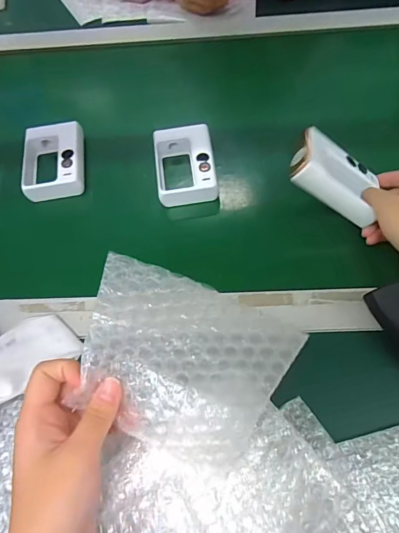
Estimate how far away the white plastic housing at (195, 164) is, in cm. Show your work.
Edges: (178, 127), (190, 204)
Physical size ≈ 8.9 cm
Apparent size = sqrt((190 - 178)^2 + (204 - 127)^2) = 78 px
Focal length ≈ 380 px
Distance from the camera = focal length * physical size / apparent size = 380 * 8.9 / 78 = 43.4 cm
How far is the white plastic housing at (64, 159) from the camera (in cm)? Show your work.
Edges: (52, 124), (52, 200)
Physical size ≈ 9.0 cm
Apparent size = 200 - 124 = 76 px
Distance from the camera = focal length * physical size / apparent size = 380 * 9.0 / 76 = 45.0 cm
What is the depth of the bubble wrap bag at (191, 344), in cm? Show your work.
Edges: (104, 264), (300, 352)
Physical size ≈ 13.8 cm
Apparent size = sqrt((300 - 104)^2 + (352 - 264)^2) = 215 px
Distance from the camera = focal length * physical size / apparent size = 380 * 13.8 / 215 = 24.4 cm
